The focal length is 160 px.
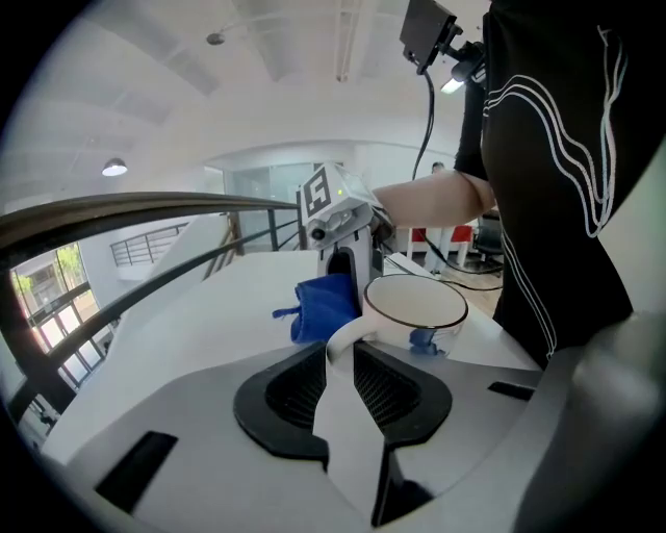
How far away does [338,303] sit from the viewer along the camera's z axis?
0.14 m

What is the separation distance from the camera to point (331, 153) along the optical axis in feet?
11.49

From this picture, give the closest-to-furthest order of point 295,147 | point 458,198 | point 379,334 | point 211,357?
1. point 379,334
2. point 211,357
3. point 458,198
4. point 295,147

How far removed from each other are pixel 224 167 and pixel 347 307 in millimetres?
5418

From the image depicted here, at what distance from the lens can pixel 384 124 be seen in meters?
2.46

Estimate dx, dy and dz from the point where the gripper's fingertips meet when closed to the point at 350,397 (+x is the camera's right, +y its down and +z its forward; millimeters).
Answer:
(4, 80, 23)

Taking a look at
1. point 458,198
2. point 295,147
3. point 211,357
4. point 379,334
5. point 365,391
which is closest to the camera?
point 365,391

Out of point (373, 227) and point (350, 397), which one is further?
point (373, 227)

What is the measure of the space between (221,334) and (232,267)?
0.35 meters

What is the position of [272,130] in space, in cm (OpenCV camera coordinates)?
(-128.6, -264.6, 239.1)

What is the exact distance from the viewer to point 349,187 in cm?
15.7

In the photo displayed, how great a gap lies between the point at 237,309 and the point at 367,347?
27.6 centimetres

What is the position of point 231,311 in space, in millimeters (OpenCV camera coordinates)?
(-201, 87, 259)

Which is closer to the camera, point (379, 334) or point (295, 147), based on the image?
point (379, 334)

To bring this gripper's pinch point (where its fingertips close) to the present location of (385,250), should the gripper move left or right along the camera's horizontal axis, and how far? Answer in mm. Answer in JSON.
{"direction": "right", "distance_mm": 62}

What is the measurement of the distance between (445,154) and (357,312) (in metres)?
4.37

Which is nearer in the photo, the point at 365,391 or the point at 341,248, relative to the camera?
the point at 365,391

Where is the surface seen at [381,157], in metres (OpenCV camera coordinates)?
(0.888, -2.216, 2.801)

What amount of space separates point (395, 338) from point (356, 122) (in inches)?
145.44

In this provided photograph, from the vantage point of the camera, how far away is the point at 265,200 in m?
1.13

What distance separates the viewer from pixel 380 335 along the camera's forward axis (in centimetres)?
10.5

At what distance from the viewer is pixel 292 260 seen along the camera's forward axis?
1.796ft

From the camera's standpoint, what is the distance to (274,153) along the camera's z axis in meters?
3.21

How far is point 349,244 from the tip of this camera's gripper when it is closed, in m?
0.10

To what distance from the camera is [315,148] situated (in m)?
3.14

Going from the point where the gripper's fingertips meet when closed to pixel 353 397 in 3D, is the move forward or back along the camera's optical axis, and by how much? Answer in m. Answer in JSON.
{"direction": "forward", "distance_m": 0.023}

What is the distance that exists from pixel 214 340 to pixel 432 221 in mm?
402
